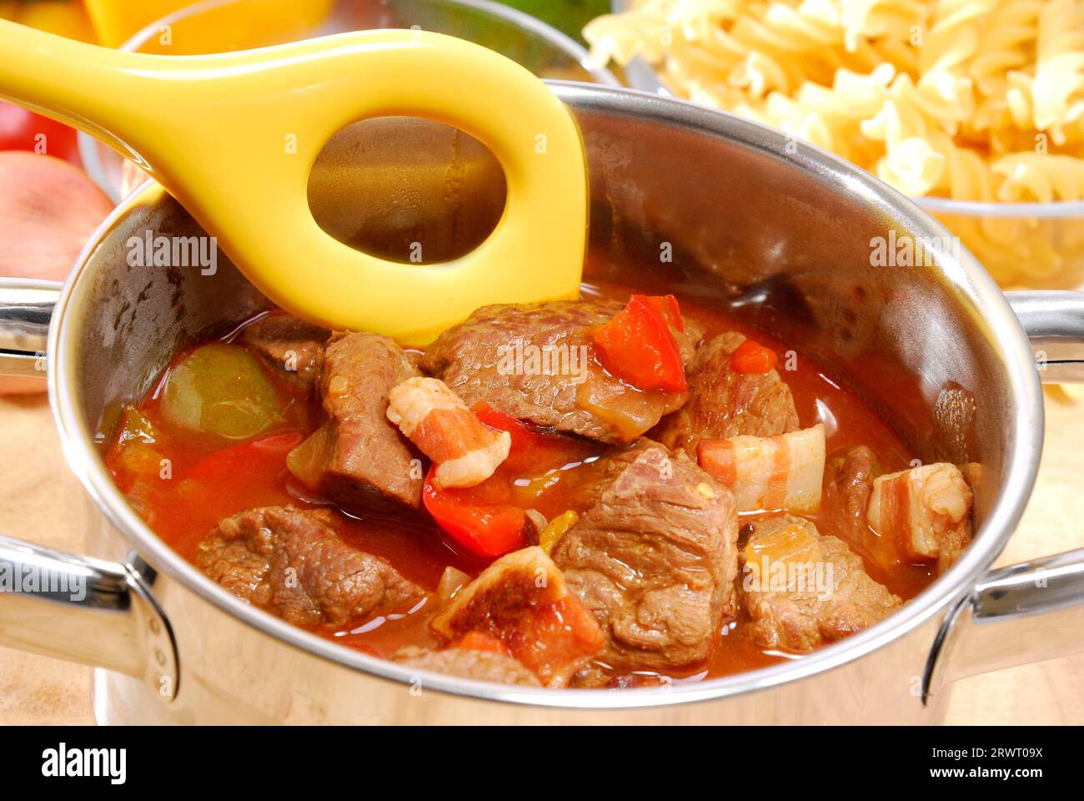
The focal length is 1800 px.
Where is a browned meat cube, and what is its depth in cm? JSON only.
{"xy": [549, 368], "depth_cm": 35.9}
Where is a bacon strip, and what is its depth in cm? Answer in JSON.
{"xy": [769, 469], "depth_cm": 35.0}
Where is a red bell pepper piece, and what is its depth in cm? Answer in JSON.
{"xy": [475, 521], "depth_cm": 33.4}
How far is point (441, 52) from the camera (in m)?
0.35
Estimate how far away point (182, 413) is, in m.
0.36
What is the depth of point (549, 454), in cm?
35.5
